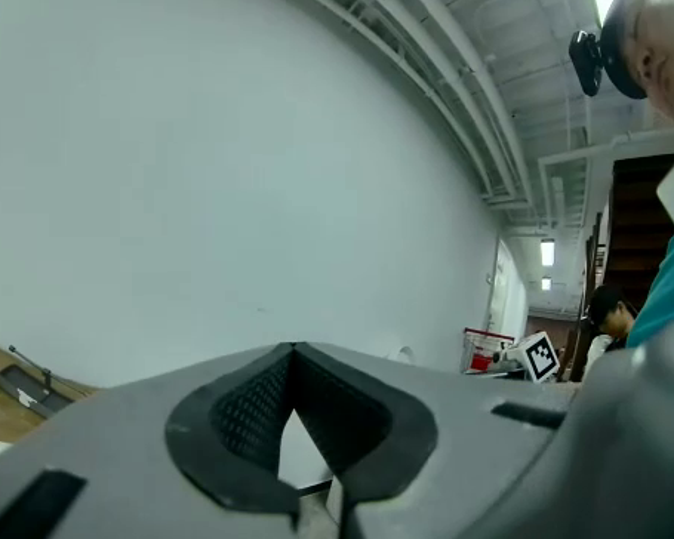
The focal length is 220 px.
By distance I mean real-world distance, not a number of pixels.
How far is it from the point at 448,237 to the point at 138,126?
187.6 cm

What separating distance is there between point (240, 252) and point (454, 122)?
1.645m

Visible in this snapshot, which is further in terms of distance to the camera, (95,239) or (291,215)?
(291,215)

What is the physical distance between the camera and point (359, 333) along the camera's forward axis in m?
1.087

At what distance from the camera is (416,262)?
1365mm

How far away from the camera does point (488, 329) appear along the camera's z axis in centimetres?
264.7

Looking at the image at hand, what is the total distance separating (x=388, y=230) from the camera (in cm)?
116.2

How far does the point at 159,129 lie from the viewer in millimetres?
449

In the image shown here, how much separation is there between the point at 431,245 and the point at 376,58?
1.260 m

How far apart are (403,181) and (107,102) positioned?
1.393 m

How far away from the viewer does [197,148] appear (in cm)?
53.9

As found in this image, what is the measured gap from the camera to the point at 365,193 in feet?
3.380

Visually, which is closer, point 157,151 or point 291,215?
point 157,151

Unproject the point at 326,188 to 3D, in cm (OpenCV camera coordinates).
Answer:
(-3.5, -33.0, 88.1)

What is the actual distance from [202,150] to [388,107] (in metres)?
1.118

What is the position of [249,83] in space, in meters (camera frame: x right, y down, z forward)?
(-0.295, -0.688, 0.610)

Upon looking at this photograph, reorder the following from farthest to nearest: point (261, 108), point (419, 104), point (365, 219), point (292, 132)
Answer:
point (419, 104), point (365, 219), point (292, 132), point (261, 108)

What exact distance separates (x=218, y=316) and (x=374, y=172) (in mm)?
951

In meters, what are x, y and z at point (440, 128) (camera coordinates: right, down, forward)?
(0.895, -1.105, 1.583)

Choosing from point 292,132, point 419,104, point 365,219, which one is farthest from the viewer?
point 419,104

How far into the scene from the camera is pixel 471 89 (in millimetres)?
1119

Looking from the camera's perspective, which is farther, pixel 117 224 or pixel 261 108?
pixel 261 108

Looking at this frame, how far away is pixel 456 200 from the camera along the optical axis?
1.739 m
